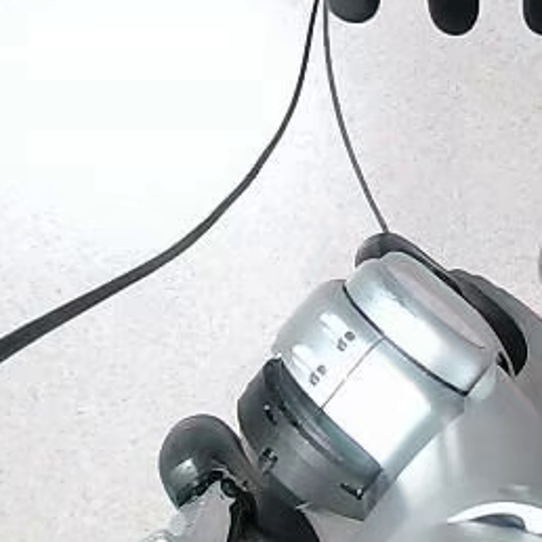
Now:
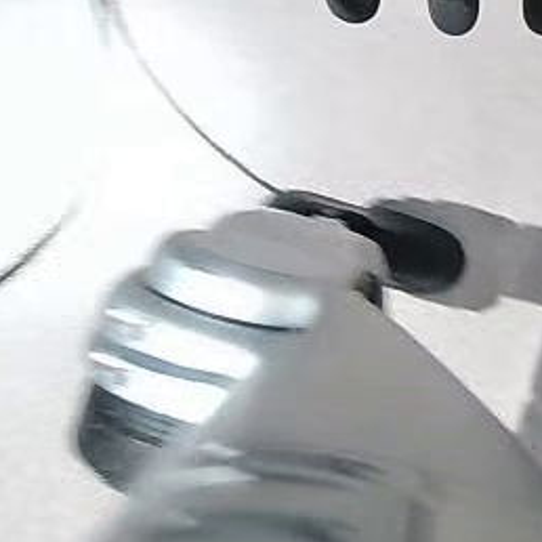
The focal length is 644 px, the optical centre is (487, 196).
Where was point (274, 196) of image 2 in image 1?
[376, 228]
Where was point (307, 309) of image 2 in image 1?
[471, 374]
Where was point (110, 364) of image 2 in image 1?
[308, 361]
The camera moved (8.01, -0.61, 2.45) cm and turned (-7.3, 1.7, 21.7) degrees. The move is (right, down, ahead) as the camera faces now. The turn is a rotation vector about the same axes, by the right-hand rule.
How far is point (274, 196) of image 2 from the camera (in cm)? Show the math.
Same point in image 1: (376, 228)
Lens distortion: small
With the camera's turn undone = (376, 228) rotated by (7.3, -1.7, -21.7) degrees = (361, 190)
Disparity in x = 361 - 274 = 87 px
Pixels from centre = 361 - 487 = -126 px
Depth = (focal length * move right - pixels from centre * move ahead) / disparity = (644 * 8.01 - (-126) * 2.45) / 87 = (5158.44 - (-308.7)) / 87 = 5467.14 / 87 = 62.8 cm
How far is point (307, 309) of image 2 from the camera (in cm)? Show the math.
Same point in image 1: (471, 374)
Lens distortion: small
With the camera's turn undone = (471, 374) rotated by (7.3, -1.7, -21.7) degrees = (503, 287)
Disparity in x = 503 - 307 = 196 px
Pixels from centre = 503 - 487 = 16 px
Depth = (focal length * move right - pixels from centre * move ahead) / disparity = (644 * 8.01 - 16 * 2.45) / 196 = (5158.44 - 39.2) / 196 = 5119.24 / 196 = 26.1 cm
